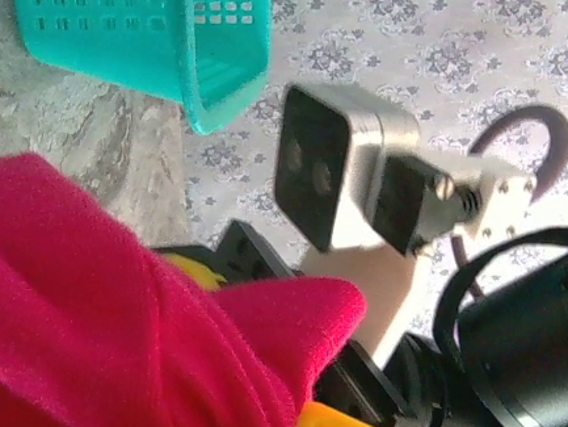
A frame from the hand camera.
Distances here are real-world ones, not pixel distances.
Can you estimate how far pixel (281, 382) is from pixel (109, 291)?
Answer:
~1.1 in
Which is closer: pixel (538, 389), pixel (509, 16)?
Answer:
pixel (538, 389)
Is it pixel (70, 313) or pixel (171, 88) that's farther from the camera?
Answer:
pixel (171, 88)
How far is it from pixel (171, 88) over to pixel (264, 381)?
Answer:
~8.1 in
